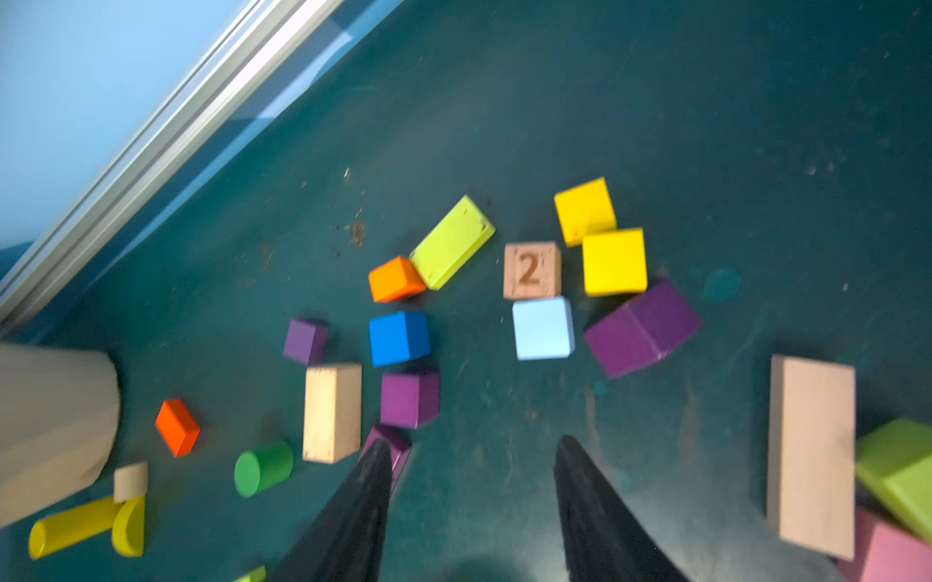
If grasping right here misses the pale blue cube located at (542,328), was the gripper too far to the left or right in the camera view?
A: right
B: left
B

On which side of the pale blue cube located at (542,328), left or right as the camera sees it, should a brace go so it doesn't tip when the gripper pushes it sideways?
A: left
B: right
B

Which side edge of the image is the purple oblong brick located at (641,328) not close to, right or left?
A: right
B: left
B

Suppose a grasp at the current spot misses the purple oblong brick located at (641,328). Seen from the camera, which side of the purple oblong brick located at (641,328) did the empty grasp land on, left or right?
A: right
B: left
B

